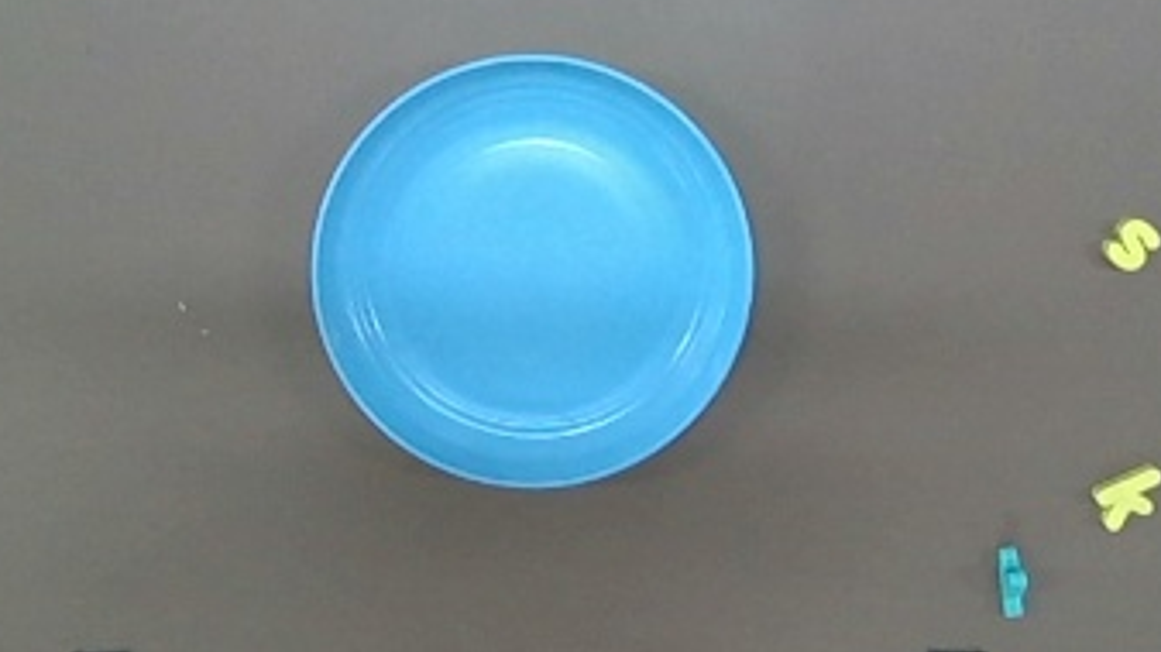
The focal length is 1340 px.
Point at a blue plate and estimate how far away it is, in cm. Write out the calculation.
Position in the image: (534, 272)
Endpoints: (310, 272), (757, 272)
Span in the image = 757 - 310 = 447 px
True span ≈ 20.0 cm
Distance from the camera = focal length × true span / span in the image = 1340 × 20.0 / 447 = 60.0 cm
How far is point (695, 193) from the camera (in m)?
0.61
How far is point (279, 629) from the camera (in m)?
0.64
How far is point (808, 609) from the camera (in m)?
0.64
